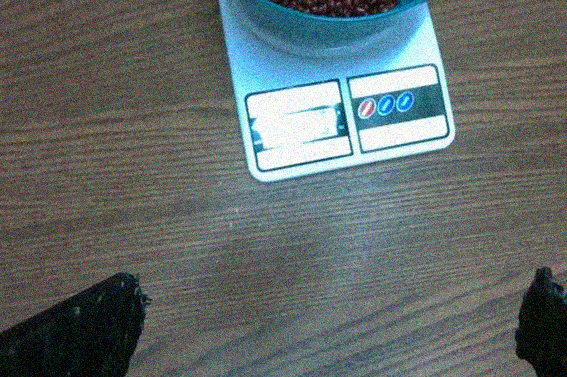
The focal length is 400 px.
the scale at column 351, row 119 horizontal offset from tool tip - 0.009 metres right
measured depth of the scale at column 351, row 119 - 0.286 metres
